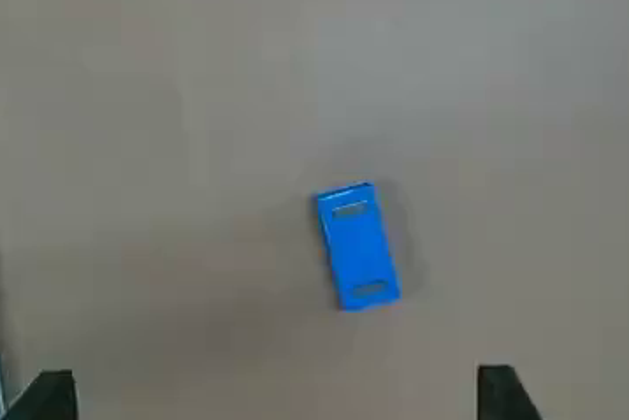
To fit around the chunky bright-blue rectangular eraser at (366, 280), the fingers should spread 52mm.
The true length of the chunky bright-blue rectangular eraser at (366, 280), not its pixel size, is 108mm.
